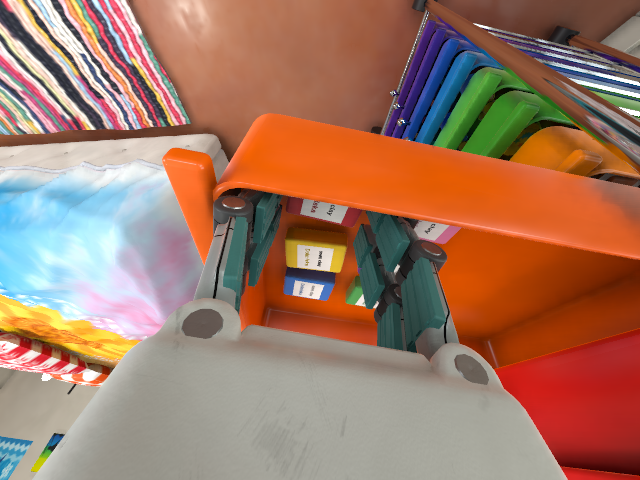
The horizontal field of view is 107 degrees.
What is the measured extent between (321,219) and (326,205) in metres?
0.014

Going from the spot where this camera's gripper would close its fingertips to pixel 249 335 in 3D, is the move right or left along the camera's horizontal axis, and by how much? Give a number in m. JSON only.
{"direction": "left", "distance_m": 0.018}

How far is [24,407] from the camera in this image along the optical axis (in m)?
2.237

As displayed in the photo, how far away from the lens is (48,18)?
636 millimetres

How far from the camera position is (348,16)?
1.918ft

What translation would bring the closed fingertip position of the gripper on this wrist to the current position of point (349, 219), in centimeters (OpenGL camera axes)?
(1.8, 0.3, -1.9)

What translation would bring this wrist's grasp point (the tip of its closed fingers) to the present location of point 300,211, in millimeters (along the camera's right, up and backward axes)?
(-16, 9, -18)

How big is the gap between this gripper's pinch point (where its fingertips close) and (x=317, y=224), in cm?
5.1

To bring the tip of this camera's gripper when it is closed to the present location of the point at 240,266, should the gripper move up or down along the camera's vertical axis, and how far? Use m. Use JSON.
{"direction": "down", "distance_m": 0.019}

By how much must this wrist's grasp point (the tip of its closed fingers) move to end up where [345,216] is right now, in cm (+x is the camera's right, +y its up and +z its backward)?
(1.5, 0.5, -1.7)

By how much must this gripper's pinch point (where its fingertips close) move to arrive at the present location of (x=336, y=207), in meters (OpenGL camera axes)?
(0.009, 0.011, -0.011)

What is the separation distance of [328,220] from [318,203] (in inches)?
0.67

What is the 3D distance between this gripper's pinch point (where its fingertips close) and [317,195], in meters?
0.056

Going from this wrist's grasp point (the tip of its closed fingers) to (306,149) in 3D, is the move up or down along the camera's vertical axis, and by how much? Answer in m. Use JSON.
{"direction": "up", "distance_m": 0.032}

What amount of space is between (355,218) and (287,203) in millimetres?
48

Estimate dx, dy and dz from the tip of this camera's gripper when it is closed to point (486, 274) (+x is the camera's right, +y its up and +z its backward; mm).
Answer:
(160, -45, -84)

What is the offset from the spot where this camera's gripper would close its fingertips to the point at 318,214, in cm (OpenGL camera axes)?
(-0.3, 0.7, -1.8)

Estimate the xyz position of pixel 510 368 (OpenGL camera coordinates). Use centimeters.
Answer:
(15.1, -10.2, -18.8)

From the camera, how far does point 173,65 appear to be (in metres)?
0.699

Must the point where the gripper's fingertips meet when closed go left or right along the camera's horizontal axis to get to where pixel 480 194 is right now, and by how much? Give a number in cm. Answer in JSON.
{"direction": "right", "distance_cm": 7.3}
